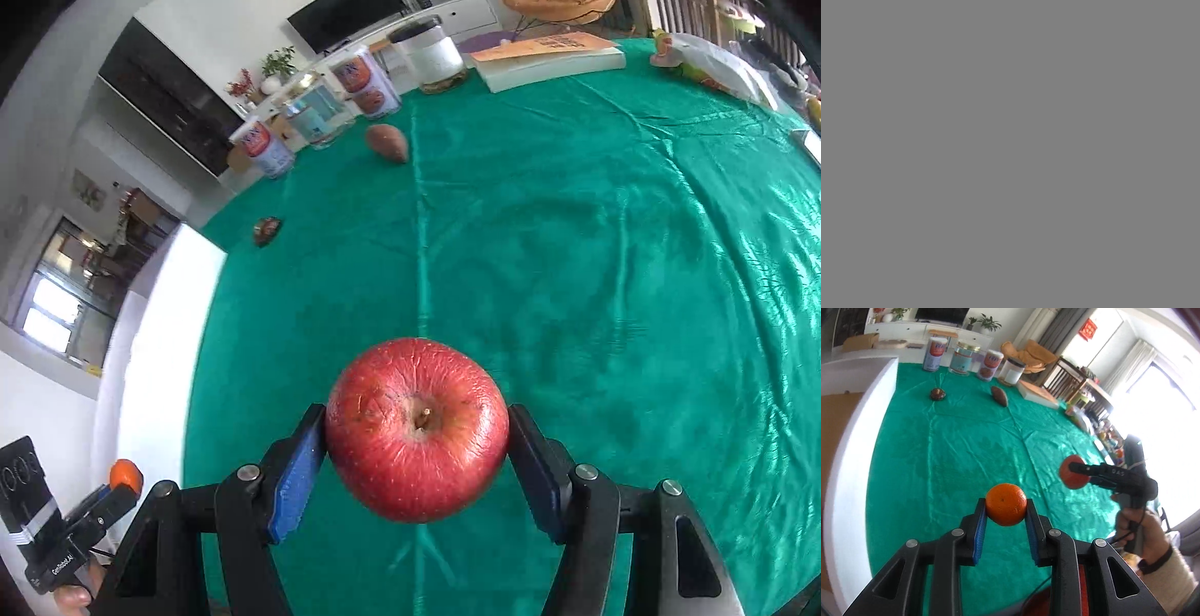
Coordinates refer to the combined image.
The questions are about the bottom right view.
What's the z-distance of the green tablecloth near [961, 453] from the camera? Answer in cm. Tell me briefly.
Roughly 30.0 cm from the viewpoint.

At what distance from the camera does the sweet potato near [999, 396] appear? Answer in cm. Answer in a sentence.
It's about 46.4 cm away.

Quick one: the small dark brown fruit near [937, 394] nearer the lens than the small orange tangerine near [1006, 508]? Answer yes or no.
no

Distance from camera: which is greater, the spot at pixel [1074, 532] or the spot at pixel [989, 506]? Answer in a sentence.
That's the spot at pixel [1074, 532].

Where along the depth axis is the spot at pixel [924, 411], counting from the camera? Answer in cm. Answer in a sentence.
The depth is 31.1 cm.

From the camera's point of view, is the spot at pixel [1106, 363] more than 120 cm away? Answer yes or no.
yes

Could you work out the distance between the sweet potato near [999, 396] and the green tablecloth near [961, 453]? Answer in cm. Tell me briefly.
About 26.1 cm, straight-line.

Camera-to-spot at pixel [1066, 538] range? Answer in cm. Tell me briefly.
7.1 cm.

